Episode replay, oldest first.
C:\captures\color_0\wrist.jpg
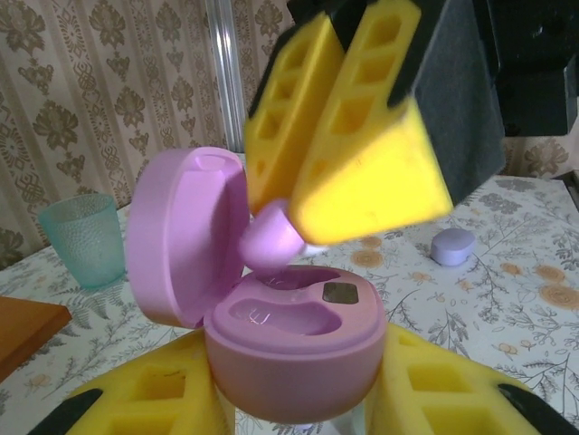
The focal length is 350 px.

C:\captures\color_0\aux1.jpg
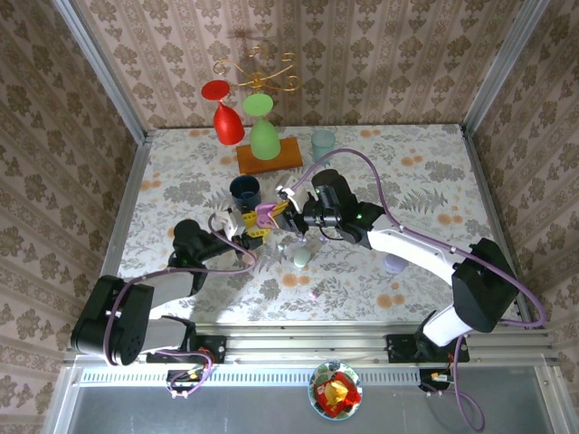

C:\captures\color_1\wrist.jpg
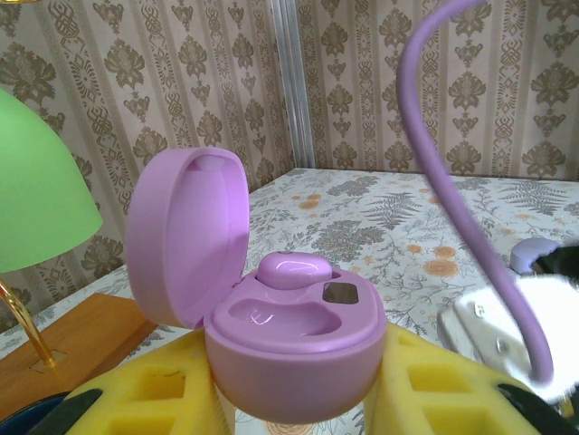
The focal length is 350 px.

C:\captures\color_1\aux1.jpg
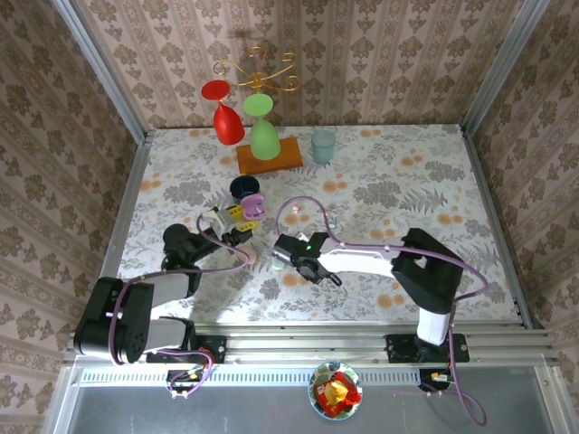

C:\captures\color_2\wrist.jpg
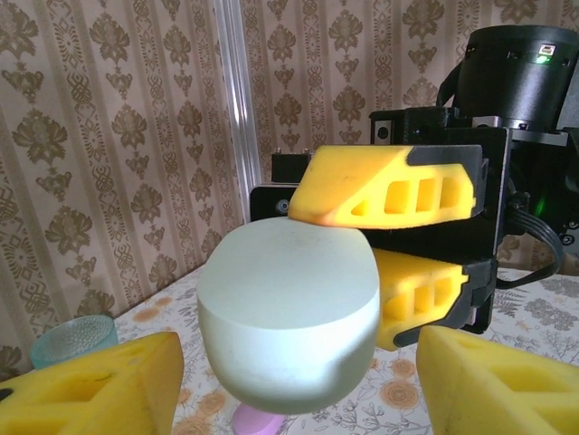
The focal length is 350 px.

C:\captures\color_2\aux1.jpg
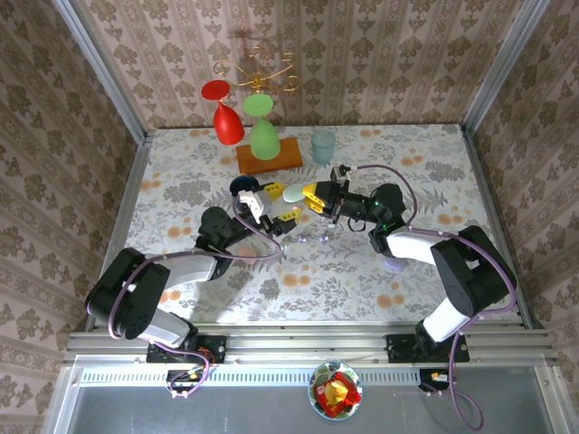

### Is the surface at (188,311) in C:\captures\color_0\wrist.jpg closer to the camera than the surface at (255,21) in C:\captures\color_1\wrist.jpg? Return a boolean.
True

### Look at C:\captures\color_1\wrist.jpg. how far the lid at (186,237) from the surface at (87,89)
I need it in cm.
54.2

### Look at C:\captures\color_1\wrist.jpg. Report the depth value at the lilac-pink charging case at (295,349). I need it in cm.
6.0

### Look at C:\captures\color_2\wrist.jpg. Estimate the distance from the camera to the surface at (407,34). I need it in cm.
62.1

